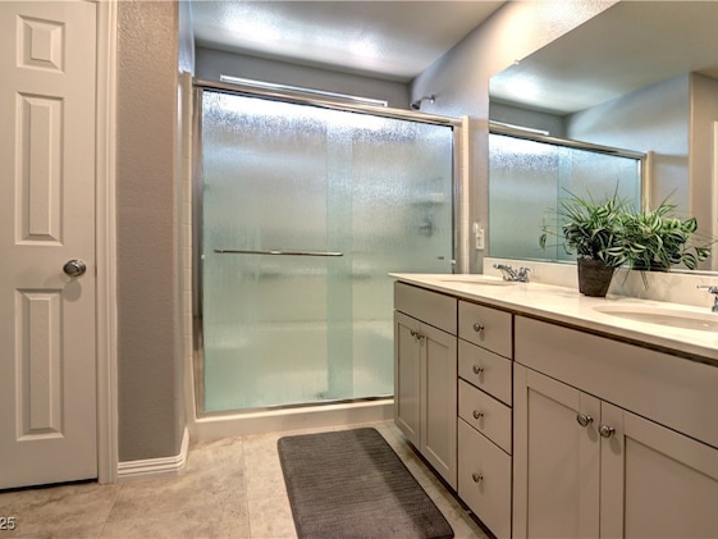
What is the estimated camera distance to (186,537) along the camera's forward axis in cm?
131

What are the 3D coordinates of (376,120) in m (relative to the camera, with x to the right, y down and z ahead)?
(0.11, -0.89, 2.34)

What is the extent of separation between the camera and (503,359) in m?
1.21

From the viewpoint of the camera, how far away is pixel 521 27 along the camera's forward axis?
2.02m

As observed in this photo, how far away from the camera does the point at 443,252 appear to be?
250 cm

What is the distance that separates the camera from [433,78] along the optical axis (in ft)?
9.29

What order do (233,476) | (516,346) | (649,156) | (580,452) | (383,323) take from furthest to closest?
(383,323) > (233,476) > (649,156) > (516,346) > (580,452)

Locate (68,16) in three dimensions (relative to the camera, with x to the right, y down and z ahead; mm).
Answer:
(-1143, -997, 1523)

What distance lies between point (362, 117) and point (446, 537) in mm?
2062

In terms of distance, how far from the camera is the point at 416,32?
7.93ft

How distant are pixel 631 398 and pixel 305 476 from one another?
4.29 ft

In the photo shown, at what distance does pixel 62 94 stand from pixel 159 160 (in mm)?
426

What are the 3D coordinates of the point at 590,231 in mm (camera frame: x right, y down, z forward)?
(816, -135, 1391)

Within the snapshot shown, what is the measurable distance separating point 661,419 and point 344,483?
123cm

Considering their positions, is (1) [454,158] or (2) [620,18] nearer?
(2) [620,18]

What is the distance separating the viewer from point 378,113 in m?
2.31

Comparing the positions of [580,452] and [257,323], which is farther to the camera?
[257,323]

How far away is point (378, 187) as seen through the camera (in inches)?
92.3

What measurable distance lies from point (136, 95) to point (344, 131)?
1.07m

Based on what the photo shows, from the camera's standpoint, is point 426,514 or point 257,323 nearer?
point 426,514

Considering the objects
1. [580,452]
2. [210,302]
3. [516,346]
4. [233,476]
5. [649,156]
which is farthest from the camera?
[210,302]

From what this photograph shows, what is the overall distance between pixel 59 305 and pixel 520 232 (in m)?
2.16

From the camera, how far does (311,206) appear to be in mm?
2195
